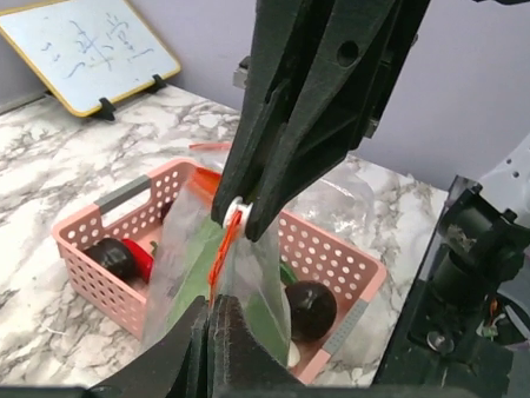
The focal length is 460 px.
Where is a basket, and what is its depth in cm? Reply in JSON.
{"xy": [317, 254], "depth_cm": 53.2}
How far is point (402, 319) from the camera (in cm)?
54.6
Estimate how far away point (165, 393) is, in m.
0.071
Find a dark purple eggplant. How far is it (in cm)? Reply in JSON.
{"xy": [311, 300], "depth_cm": 47.2}
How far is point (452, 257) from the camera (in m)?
0.532
